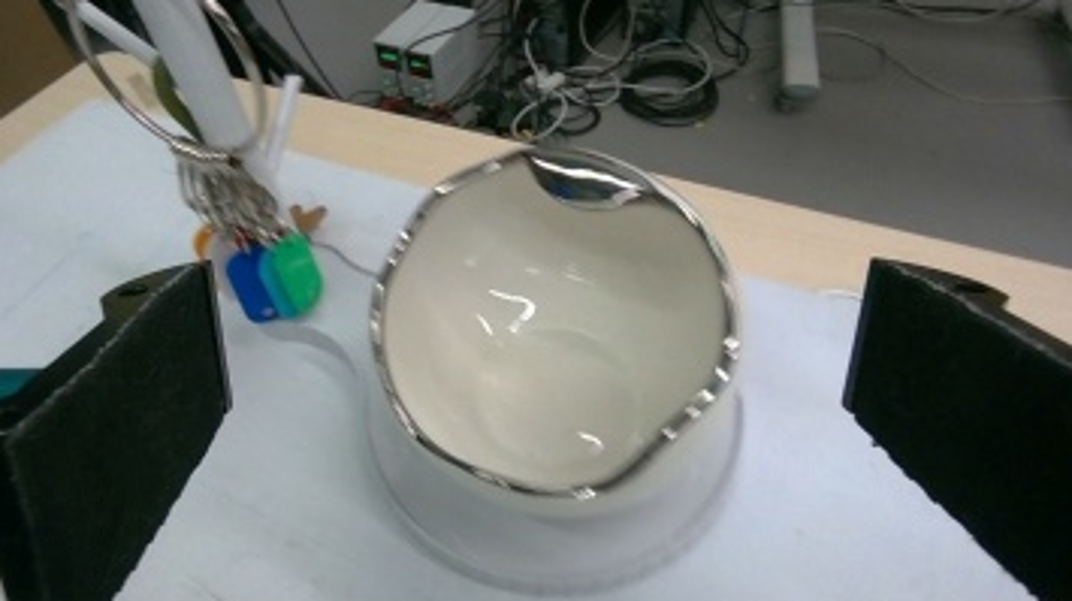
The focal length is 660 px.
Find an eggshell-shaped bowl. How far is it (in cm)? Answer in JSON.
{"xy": [557, 336], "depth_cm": 28.9}
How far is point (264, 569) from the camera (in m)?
0.27
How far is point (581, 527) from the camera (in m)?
0.25
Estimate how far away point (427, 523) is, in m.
0.26
